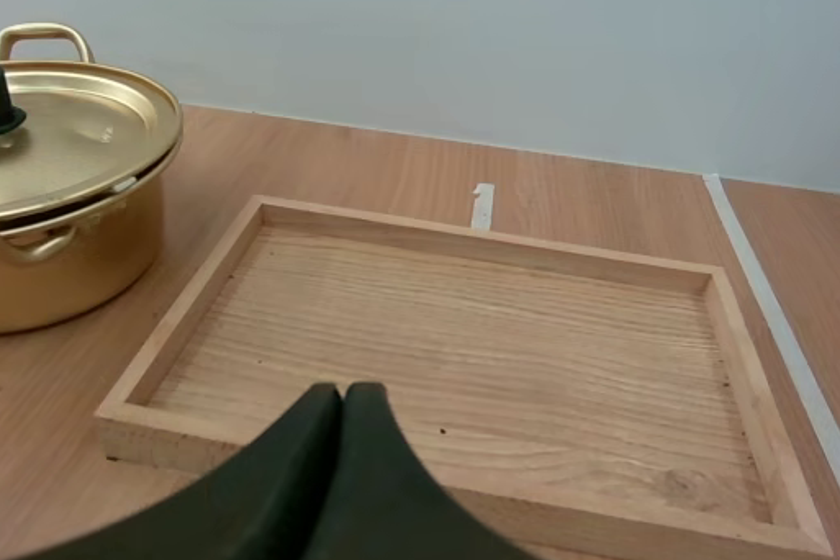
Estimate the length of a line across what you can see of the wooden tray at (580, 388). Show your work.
Actual size ≈ 26.1 cm
Edge pixels: (163, 318), (786, 435)
Apparent size = sqrt((786 - 163)^2 + (435 - 318)^2) = 634 px
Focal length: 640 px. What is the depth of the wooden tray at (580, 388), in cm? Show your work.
Depth = focal length * actual size / apparent size = 640 * 26.1 / 634 = 26.3 cm
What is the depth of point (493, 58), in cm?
44.4
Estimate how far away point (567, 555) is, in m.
0.226
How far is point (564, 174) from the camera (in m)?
0.455
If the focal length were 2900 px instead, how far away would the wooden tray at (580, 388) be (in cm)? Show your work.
Depth = focal length * actual size / apparent size = 2900 * 26.1 / 634 = 119.4 cm
